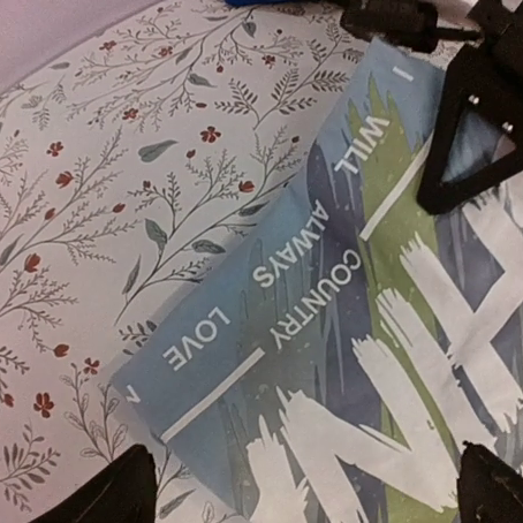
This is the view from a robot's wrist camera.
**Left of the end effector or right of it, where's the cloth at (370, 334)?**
right

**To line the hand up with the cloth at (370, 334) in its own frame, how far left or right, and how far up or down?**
right by 3.6 cm / down by 4.3 cm

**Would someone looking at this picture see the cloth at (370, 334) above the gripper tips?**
yes

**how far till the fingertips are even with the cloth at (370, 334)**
12.5 cm

